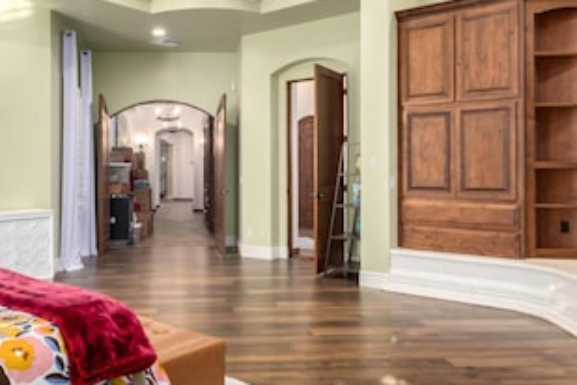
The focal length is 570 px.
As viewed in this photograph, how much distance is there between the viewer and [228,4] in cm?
624

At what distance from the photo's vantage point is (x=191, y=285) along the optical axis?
232 inches

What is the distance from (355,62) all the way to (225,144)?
7.59 feet

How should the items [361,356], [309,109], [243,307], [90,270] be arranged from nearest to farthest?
[361,356] < [243,307] < [90,270] < [309,109]

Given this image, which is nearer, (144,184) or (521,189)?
(521,189)

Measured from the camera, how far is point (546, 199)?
5647 millimetres

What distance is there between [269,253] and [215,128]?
230cm

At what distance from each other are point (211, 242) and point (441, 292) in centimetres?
441

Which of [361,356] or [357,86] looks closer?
[361,356]

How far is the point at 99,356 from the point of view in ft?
6.77

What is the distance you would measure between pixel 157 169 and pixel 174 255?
9.66m

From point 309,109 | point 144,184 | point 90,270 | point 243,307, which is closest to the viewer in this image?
point 243,307

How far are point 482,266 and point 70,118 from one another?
483cm

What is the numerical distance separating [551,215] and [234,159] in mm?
4483

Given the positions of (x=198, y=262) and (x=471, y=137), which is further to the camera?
(x=198, y=262)

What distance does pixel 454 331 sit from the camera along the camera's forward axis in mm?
4532

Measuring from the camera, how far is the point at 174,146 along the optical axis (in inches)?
758

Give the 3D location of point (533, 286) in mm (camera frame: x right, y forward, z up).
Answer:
(1977, 5180, -742)

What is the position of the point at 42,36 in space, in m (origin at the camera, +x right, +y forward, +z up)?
(-2.61, 5.64, 1.64)

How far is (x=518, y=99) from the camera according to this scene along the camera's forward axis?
5261 mm

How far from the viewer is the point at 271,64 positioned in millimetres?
7482

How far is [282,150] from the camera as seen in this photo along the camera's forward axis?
771 cm

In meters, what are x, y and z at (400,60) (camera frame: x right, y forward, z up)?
(1.11, 5.88, 1.35)
